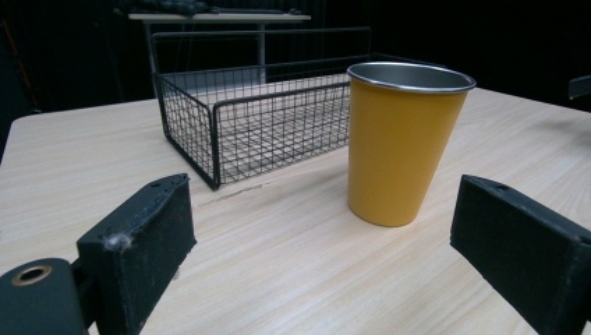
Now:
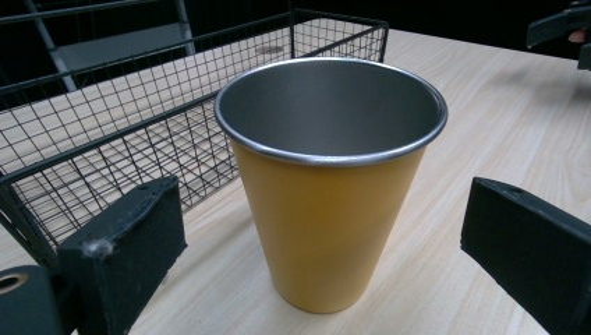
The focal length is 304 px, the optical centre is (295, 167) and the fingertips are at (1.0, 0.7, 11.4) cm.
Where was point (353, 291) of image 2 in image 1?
[403, 215]
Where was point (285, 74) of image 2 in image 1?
[380, 71]
